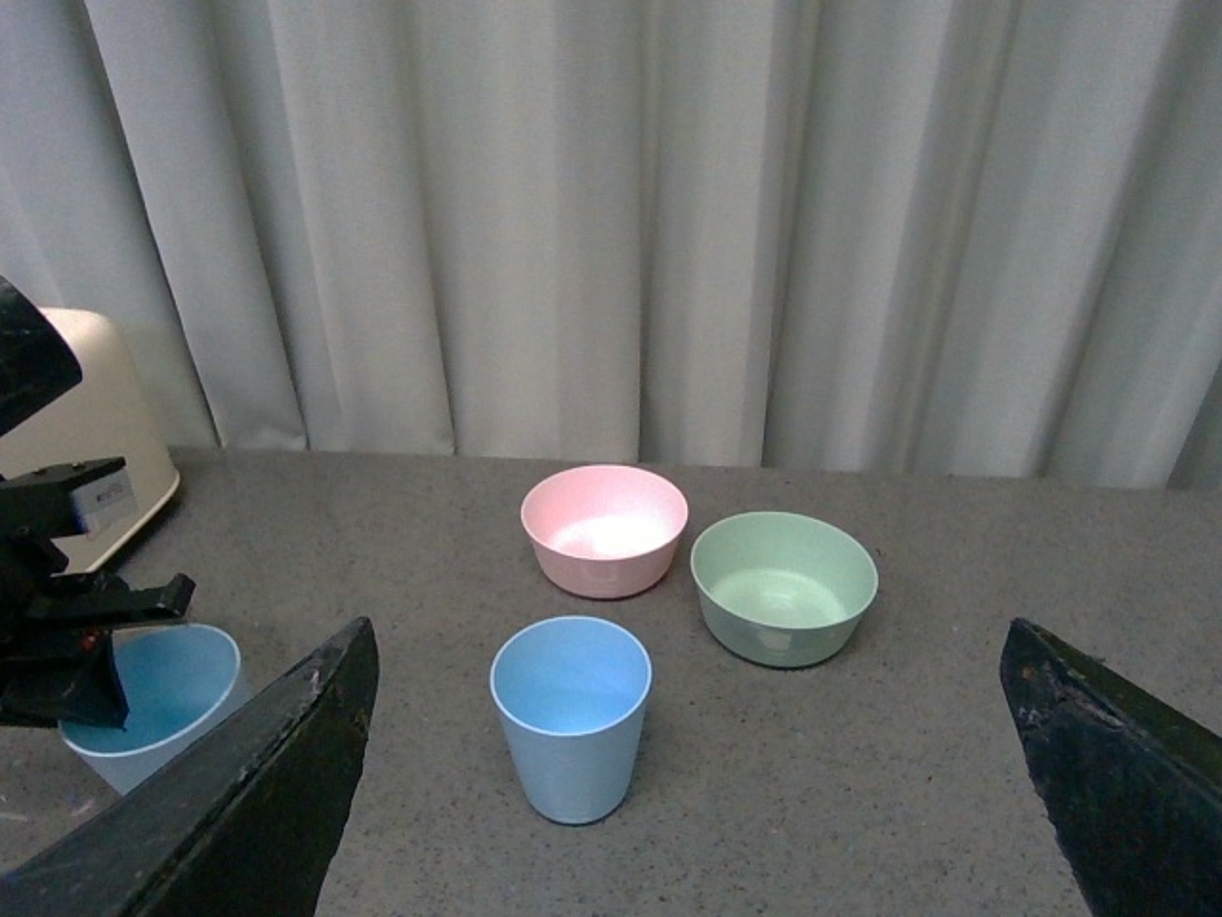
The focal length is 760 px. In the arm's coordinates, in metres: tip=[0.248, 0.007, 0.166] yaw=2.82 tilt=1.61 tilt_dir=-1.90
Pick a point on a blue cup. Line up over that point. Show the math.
Blue cup: pixel (569, 679)
Going straight down, the gripper lands: below the picture
Error right in the picture: about -0.038 m
Error up in the picture: about 0.233 m
Picture right, in the arm's axes = (cos(yaw), sin(yaw)) = (cos(2.82), sin(2.82)) = (-0.949, 0.316)
Picture up, in the arm's axes = (-sin(yaw), cos(yaw)) = (-0.316, -0.949)
Move = error right * picture right + error up * picture up = -0.038 * (-0.949, 0.316) + 0.233 * (-0.316, -0.949) = (-0.038, -0.233) m
Goal = tip + move = (0.248, 0.007) + (-0.038, -0.233) = (0.210, -0.226) m
Length of the move = sqrt((-0.038)^2 + (-0.233)^2) = 0.236 m
Lined up to begin with (within 0.02 m)? 0.236 >= 0.02, so no
